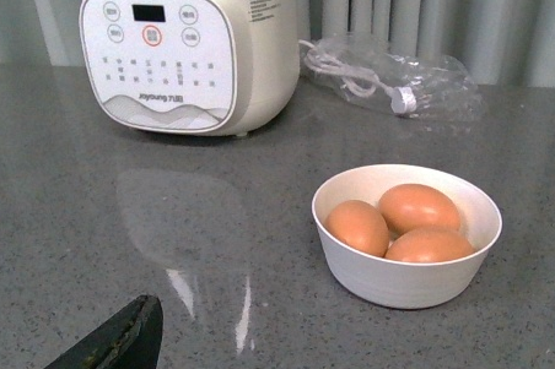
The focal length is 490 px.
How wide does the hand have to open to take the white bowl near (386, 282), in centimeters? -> 10.8
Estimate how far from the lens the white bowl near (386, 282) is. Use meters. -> 0.280
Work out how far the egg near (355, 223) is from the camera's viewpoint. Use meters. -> 0.308
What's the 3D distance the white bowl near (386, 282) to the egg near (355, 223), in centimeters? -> 4.5
